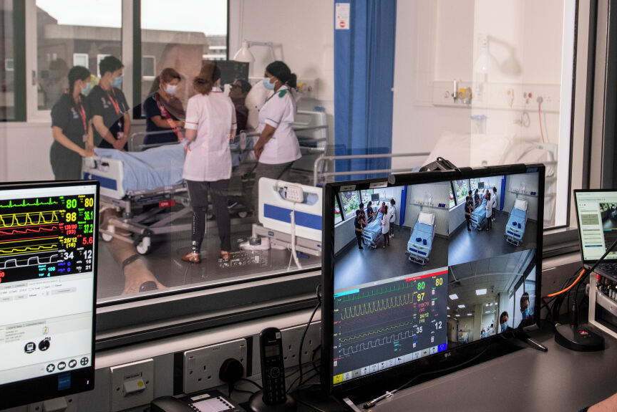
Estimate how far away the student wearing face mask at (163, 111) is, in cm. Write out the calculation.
Edge pixels: (163, 69), (165, 144)
Actual span ~ 31.2 cm
Apparent span = sqrt((165 - 163)**2 + (144 - 69)**2) = 75 px
Focal length ~ 720 px
Distance = focal length * actual span / apparent span = 720 * 31.2 / 75 = 299.5 cm
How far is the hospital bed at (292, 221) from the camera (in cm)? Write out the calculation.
Edge pixels: (287, 181), (287, 249)
Actual span ~ 25.9 cm
Apparent span = 249 - 181 = 68 px
Distance = focal length * actual span / apparent span = 720 * 25.9 / 68 = 274.2 cm
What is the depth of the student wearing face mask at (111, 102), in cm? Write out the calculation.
Edge pixels: (106, 56), (120, 150)
Actual span ~ 37.1 cm
Apparent span = sqrt((120 - 106)**2 + (150 - 56)**2) = 95 px
Distance = focal length * actual span / apparent span = 720 * 37.1 / 95 = 281.2 cm
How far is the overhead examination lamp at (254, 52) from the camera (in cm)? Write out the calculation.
Edge pixels: (233, 54), (282, 57)
Actual span ~ 21.2 cm
Apparent span = sqrt((282 - 233)**2 + (57 - 54)**2) = 49 px
Distance = focal length * actual span / apparent span = 720 * 21.2 / 49 = 311.5 cm
